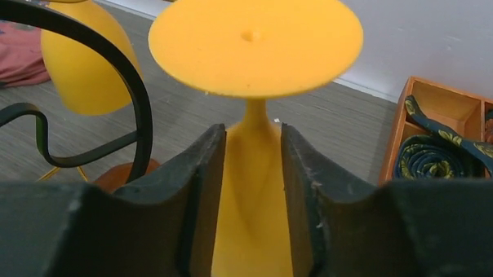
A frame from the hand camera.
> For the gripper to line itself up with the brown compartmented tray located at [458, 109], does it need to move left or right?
right
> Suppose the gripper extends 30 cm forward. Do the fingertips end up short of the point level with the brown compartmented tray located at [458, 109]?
no
